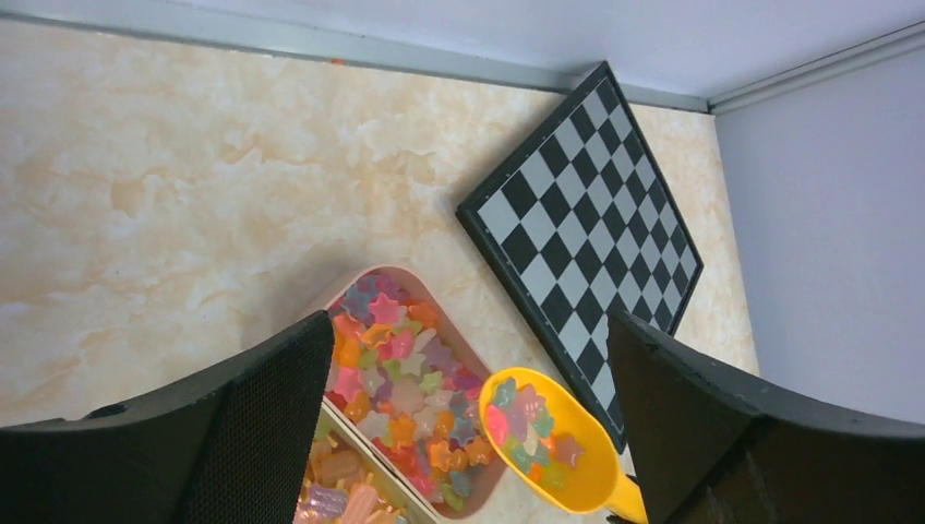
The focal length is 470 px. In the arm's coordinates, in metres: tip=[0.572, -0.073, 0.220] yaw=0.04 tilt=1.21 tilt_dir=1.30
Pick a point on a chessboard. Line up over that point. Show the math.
Chessboard: pixel (569, 217)
Going straight down, the gripper lands at: (275, 345)
Error right in the image ≈ 0.270 m
Error up in the image ≈ 0.135 m
Image right, in the arm's axes = (cos(yaw), sin(yaw)) = (cos(0.04), sin(0.04)) = (0.999, 0.040)
Image up, in the arm's axes = (-sin(yaw), cos(yaw)) = (-0.040, 0.999)
Move = error right × image right + error up × image up = 0.270 × (0.999, 0.040) + 0.135 × (-0.040, 0.999) = (0.264, 0.146) m
Target = tip + move = (0.572, -0.073) + (0.264, 0.146) = (0.836, 0.073) m
Distance to move = √(0.264² + 0.146²) = 0.302 m
Already lined up (within 0.02 m)? 0.302 ≥ 0.02, so no
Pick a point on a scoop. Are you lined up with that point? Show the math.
Scoop: pixel (599, 488)
Going straight down, the gripper lands at: (275, 345)
Error right in the image ≈ 0.170 m
Error up in the image ≈ -0.087 m
Image right, in the arm's axes = (cos(yaw), sin(yaw)) = (cos(0.04), sin(0.04)) = (0.999, 0.040)
Image up, in the arm's axes = (-sin(yaw), cos(yaw)) = (-0.040, 0.999)
Move = error right × image right + error up × image up = 0.170 × (0.999, 0.040) + (-0.087) × (-0.040, 0.999) = (0.173, -0.080) m
Target = tip + move = (0.572, -0.073) + (0.173, -0.080) = (0.745, -0.153) m
Distance to move = √(0.173² + (-0.080)²) = 0.191 m
Lined up (within 0.02 m)? 0.191 ≥ 0.02, so no
